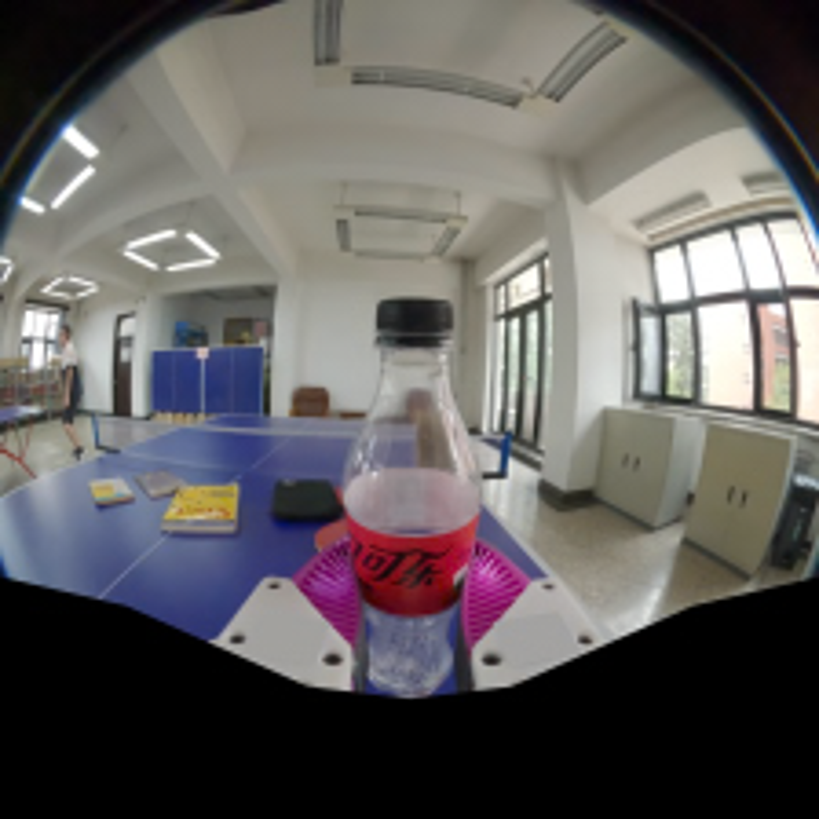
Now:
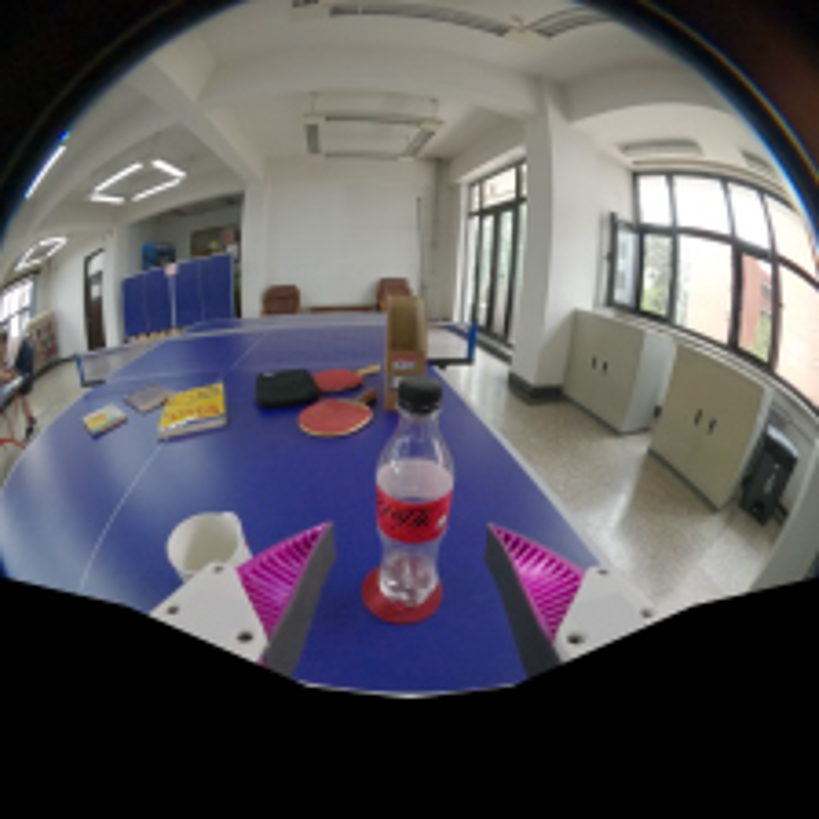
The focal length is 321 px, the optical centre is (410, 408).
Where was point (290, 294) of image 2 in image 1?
[320, 396]
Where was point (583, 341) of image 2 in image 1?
[614, 440]
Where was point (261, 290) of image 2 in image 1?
[291, 389]
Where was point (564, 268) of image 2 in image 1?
[592, 366]
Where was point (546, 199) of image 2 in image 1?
[570, 290]
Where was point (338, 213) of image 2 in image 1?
[368, 317]
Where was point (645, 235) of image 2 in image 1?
[666, 316]
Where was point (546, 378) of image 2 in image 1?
[578, 482]
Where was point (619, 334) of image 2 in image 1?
[649, 426]
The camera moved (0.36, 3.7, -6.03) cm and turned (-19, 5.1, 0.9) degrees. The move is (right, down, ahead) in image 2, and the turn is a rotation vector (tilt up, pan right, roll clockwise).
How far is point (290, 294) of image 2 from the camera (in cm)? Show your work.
In image 1: (320, 396)
Lens distortion: too large to triangulate
Depth ≈ 525.1 cm
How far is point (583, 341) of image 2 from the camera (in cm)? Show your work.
In image 1: (614, 440)
Lens distortion: too large to triangulate
Depth ≈ 269.0 cm
